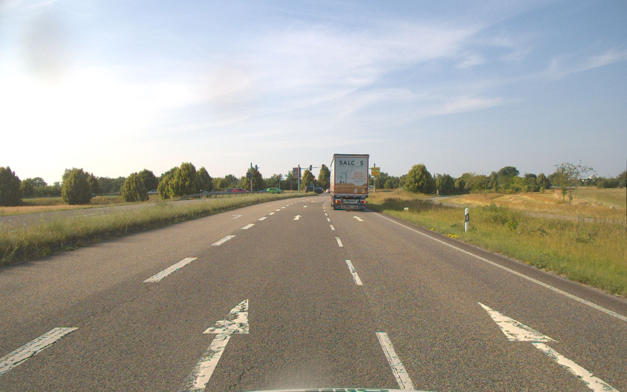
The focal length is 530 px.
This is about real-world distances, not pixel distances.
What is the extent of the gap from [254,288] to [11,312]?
3.23m

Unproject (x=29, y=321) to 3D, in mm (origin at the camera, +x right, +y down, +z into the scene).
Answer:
(-3264, 1388, 5954)

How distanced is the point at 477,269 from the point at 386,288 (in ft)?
9.87

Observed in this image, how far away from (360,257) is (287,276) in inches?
123

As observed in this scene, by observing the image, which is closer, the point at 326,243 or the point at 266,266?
the point at 266,266

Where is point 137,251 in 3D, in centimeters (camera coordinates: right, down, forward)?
(-441, 135, 1280)

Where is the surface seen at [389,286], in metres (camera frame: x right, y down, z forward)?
(1.13, 1.43, 8.40)

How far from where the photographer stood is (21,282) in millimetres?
8510

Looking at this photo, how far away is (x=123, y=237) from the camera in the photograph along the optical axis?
16.1 m

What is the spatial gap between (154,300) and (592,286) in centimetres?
691

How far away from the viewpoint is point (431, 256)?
12.3 meters

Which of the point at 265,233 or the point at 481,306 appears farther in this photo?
the point at 265,233

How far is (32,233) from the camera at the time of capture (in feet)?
39.8

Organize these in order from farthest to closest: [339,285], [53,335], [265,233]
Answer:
[265,233]
[339,285]
[53,335]

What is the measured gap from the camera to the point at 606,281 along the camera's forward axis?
341 inches

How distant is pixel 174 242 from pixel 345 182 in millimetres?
24392

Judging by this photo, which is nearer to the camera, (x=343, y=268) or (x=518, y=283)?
(x=518, y=283)

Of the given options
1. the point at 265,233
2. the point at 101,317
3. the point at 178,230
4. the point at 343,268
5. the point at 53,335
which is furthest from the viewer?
the point at 178,230

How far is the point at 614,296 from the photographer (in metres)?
7.89

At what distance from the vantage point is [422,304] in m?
7.19

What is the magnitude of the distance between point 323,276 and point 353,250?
169 inches

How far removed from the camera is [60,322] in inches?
236

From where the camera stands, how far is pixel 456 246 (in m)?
14.9
